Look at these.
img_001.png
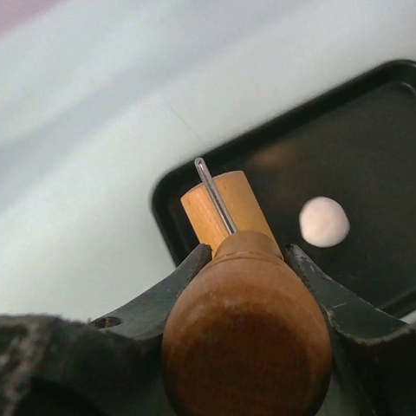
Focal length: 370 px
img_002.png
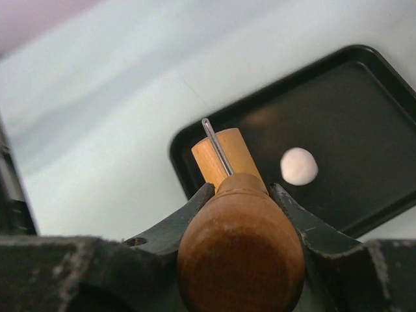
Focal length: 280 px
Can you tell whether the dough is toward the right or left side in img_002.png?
right
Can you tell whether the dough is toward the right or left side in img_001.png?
right
